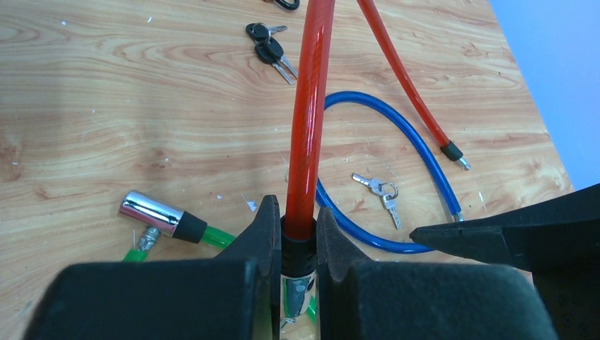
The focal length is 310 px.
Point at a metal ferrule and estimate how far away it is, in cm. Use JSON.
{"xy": [140, 207], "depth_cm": 20.9}
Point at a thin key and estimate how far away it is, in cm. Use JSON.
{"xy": [388, 201], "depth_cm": 33.7}
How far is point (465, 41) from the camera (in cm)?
54.5
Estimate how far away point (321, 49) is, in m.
0.12
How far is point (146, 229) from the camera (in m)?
0.21
